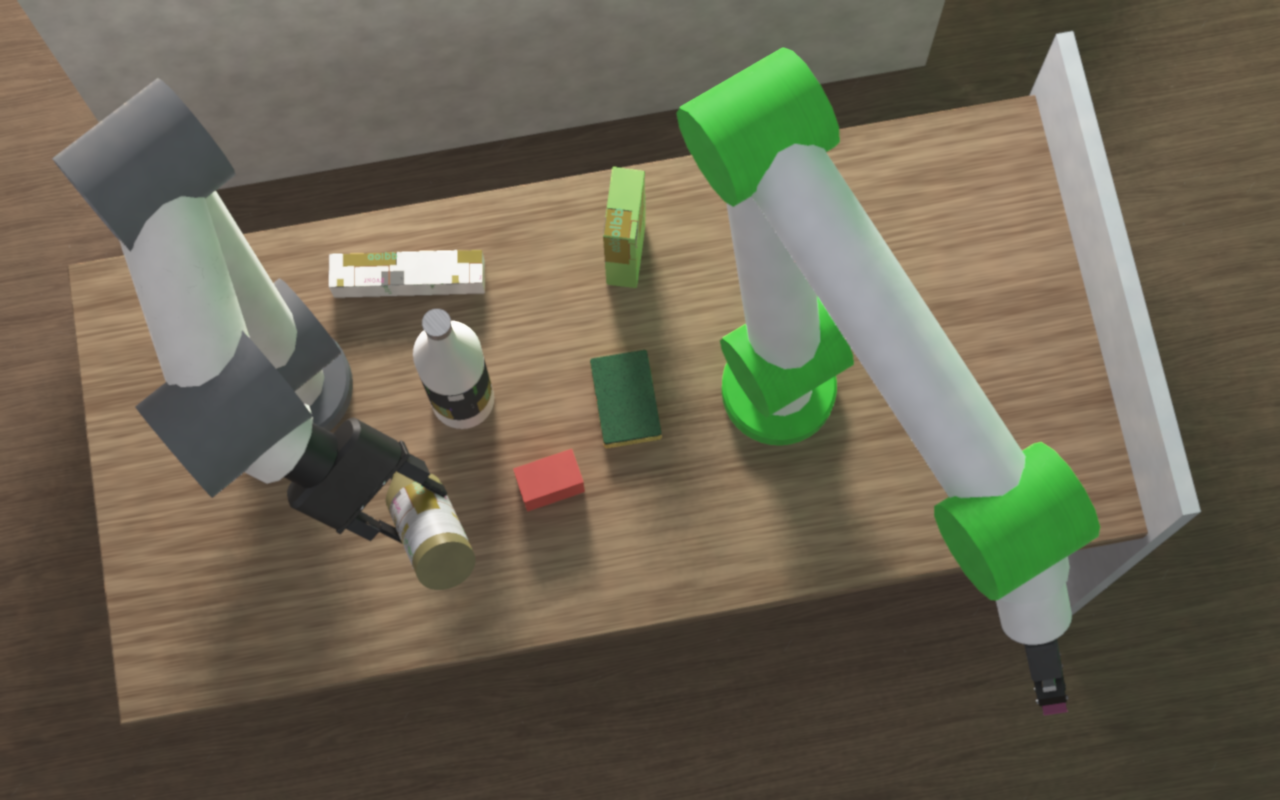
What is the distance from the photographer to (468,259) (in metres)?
2.42

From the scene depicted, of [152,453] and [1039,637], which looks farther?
[152,453]

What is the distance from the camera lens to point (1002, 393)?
2.41 metres

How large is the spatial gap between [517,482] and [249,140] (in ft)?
3.01

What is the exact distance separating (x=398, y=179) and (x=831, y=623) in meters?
0.97

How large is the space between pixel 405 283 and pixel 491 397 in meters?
0.17

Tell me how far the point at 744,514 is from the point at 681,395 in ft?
0.54

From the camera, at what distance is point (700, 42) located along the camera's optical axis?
2978mm

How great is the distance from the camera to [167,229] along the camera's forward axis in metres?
1.79

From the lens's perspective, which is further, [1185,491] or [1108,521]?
[1108,521]

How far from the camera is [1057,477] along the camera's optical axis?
1.81 metres

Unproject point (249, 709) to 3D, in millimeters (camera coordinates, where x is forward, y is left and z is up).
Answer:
(2951, 573, -454)

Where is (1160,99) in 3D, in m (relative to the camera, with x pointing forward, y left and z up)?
(3.197, -0.827, 0.478)

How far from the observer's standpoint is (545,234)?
8.090 feet

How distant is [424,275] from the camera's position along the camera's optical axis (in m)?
2.41

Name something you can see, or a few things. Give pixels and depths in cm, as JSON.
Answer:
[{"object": "bottle", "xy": [453, 371], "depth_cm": 220.4}, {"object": "block", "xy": [549, 480], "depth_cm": 233.0}]

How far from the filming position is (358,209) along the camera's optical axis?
3.16 meters
